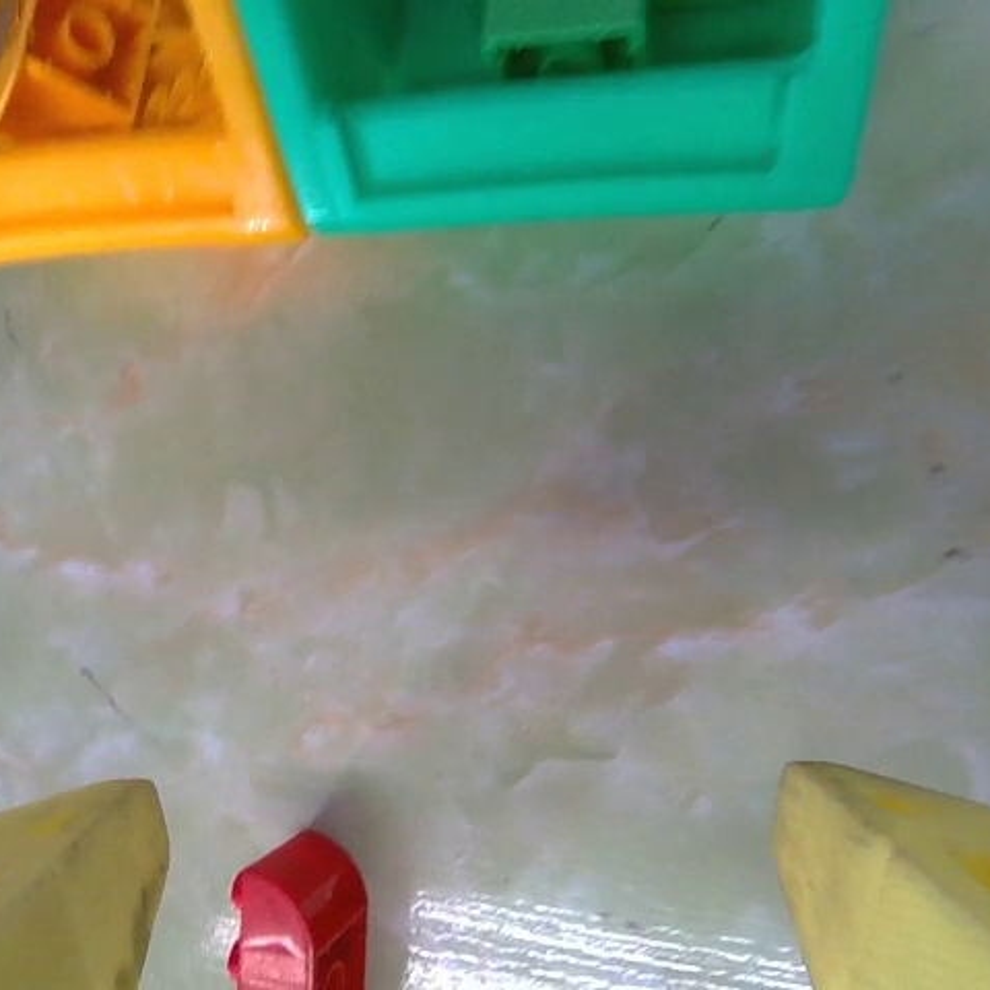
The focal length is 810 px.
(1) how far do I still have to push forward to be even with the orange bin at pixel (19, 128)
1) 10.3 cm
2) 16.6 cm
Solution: 2
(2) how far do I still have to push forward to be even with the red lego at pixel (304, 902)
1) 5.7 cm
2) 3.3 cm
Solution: 1
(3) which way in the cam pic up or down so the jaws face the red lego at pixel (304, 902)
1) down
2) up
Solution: 1
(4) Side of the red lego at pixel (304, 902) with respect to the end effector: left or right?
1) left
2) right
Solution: 1
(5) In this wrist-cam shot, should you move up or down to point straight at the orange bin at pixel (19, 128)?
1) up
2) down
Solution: 1
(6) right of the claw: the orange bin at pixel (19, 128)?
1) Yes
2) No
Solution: 2
